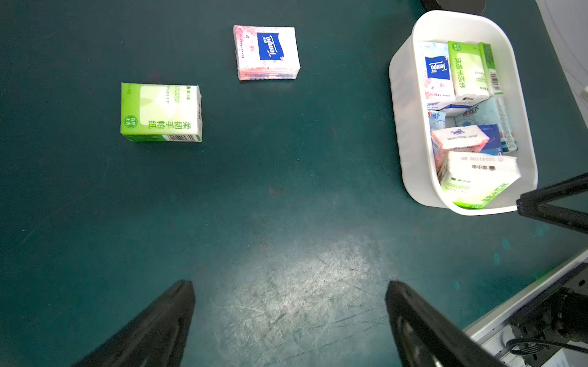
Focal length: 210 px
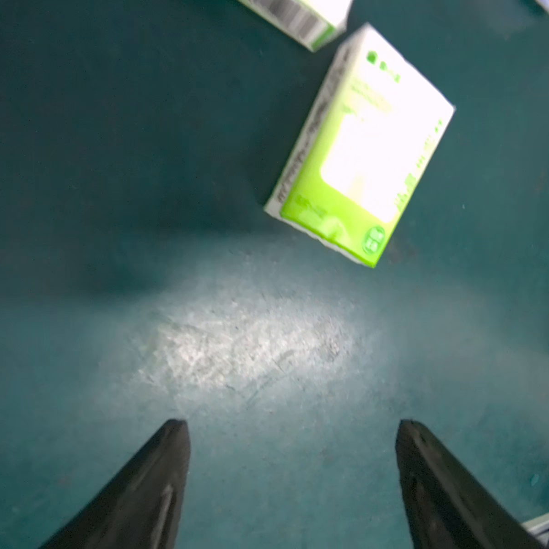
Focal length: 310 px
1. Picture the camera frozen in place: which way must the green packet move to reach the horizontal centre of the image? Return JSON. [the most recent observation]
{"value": "left"}
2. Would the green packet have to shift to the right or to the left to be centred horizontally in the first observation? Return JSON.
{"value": "right"}
